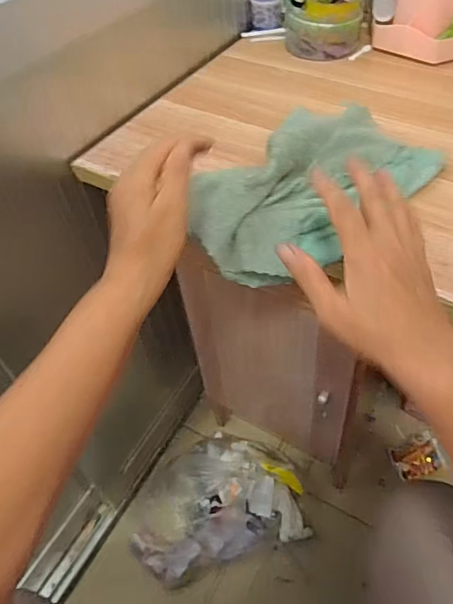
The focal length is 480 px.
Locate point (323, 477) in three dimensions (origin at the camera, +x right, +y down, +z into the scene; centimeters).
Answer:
(21.3, 34.0, 105.0)

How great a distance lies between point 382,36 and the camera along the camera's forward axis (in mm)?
646

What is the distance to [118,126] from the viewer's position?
23.37 inches

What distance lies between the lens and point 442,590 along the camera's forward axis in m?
0.492

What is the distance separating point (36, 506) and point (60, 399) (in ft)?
0.212

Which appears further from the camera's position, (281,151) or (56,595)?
(56,595)

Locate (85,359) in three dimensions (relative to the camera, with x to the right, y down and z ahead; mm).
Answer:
(-88, 31, 345)

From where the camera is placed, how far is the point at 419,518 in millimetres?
535

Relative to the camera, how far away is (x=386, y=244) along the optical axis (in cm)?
31.5

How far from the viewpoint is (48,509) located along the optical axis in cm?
35.6

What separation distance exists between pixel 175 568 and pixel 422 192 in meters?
0.750

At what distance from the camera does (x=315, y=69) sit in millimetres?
635

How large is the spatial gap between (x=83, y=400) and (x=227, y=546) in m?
0.674

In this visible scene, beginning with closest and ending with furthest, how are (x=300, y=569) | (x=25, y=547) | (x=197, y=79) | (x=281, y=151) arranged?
1. (x=25, y=547)
2. (x=281, y=151)
3. (x=197, y=79)
4. (x=300, y=569)

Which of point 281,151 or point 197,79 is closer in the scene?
point 281,151

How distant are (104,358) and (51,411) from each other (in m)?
0.044

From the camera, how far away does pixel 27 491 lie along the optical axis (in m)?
0.334

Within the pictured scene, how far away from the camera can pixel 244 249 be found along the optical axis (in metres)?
0.437

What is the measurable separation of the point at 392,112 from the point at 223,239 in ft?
1.026

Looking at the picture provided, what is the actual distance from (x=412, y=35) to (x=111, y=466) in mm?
912

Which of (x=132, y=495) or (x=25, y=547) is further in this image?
(x=132, y=495)

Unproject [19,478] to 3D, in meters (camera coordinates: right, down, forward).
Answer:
(-0.118, 0.097, 0.328)

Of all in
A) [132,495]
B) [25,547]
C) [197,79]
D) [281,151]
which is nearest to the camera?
[25,547]
